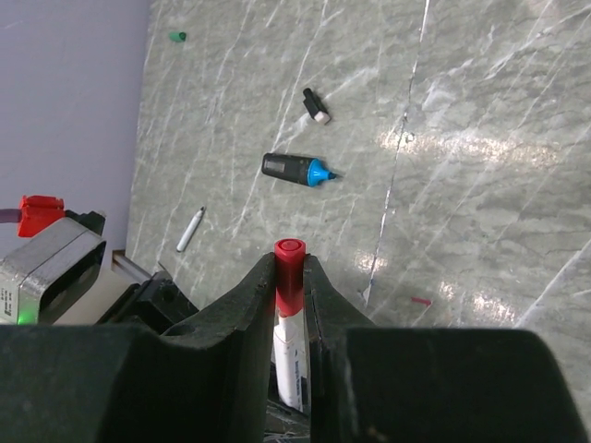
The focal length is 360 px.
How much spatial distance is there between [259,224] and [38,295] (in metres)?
0.271

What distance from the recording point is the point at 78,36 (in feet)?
1.863

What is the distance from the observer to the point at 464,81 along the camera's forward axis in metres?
0.265

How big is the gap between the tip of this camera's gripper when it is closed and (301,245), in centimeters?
1.0

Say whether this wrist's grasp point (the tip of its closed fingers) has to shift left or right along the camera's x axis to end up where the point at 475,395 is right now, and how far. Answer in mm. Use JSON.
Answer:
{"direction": "right", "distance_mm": 20}

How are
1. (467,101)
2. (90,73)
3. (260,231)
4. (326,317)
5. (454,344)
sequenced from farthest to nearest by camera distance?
(90,73)
(260,231)
(467,101)
(326,317)
(454,344)

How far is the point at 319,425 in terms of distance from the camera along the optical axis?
67 millimetres

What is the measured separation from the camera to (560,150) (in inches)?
8.90

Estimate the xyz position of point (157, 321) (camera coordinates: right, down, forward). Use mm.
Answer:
(-82, 57, 204)

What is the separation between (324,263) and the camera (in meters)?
0.352

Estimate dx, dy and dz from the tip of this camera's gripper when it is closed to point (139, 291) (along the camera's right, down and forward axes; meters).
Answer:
(-0.089, 0.023, 0.060)

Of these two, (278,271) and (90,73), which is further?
(90,73)

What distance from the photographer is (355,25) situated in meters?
0.328

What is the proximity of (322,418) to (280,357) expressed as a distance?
0.131 metres

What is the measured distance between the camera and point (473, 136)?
0.855ft

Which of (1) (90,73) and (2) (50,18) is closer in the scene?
(2) (50,18)

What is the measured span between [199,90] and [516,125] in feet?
1.314

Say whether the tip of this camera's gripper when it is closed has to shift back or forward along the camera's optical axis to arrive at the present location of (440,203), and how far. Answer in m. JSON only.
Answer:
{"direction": "forward", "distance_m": 0.127}

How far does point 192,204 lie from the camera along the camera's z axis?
50.9 cm

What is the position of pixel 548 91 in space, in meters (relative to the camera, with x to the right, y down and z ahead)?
(0.157, -0.082, 0.230)

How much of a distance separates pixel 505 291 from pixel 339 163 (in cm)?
17.3

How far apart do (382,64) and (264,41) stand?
16.6cm

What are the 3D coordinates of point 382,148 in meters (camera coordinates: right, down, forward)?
(0.068, -0.061, 0.309)

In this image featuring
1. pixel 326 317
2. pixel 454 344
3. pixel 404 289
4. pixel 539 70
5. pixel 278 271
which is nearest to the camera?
pixel 454 344

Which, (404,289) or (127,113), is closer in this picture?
(404,289)

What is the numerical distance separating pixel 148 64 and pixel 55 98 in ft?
0.498

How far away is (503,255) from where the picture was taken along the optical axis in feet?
0.810
